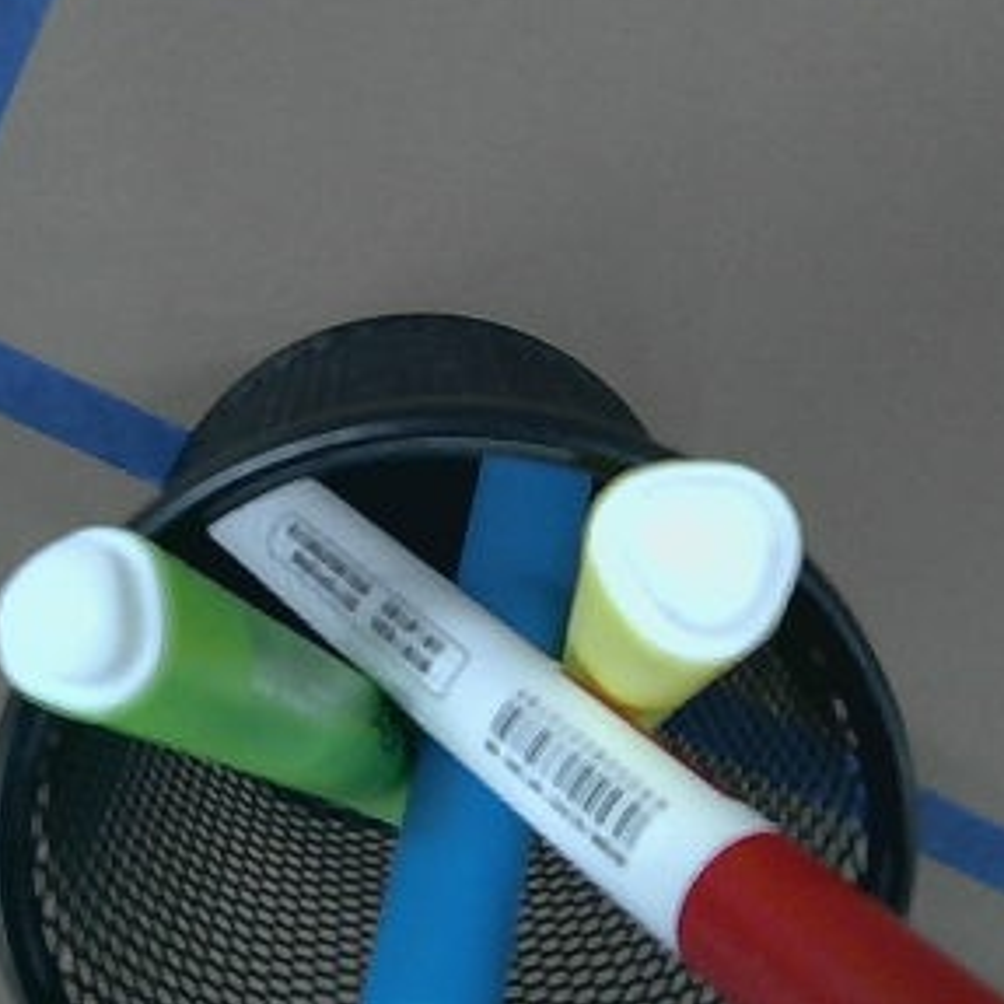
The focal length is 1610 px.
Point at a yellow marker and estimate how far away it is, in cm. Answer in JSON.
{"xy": [694, 547], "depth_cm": 13.2}
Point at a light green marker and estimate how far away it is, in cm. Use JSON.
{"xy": [110, 627], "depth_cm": 12.3}
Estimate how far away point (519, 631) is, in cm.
16.9
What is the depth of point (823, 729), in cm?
18.8
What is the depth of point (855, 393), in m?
0.233
